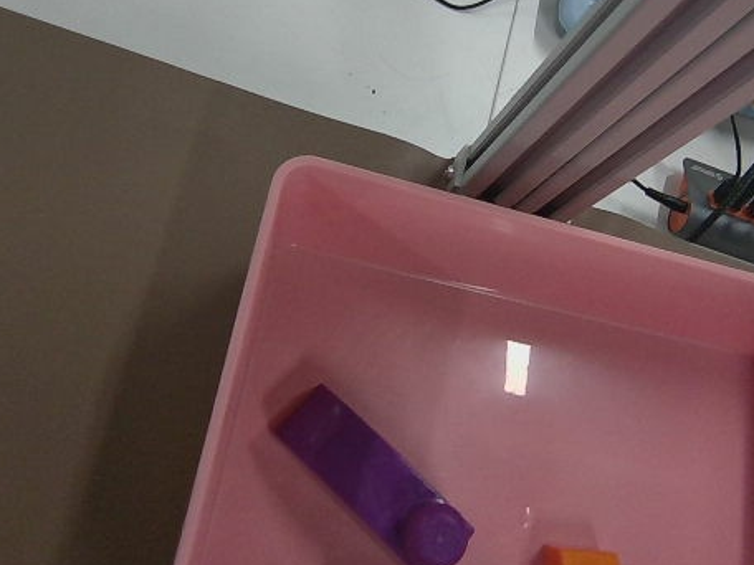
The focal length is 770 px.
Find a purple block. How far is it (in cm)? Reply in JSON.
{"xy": [323, 432], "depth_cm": 37.0}
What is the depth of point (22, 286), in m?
0.37
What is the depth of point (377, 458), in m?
0.37
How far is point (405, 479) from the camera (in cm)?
37.2
